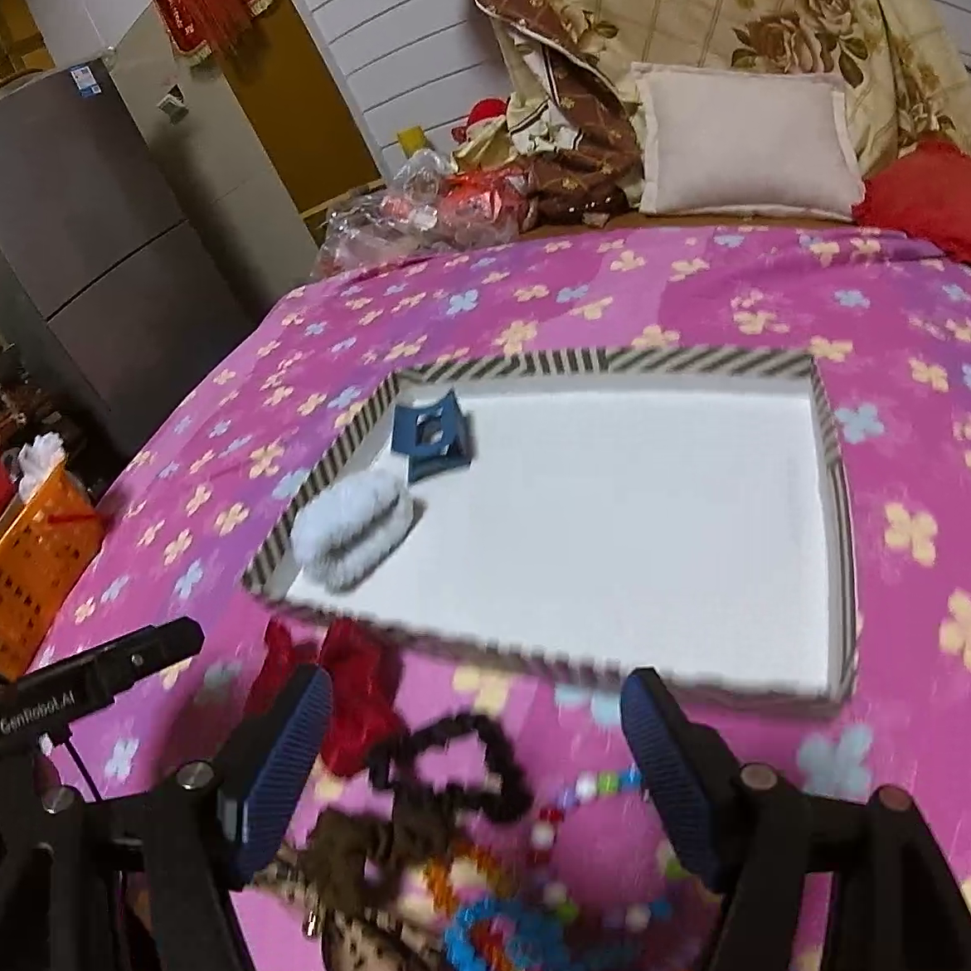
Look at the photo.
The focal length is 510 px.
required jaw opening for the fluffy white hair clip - 2.4 in
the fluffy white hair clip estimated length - 3.5 in
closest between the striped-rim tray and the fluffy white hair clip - the striped-rim tray
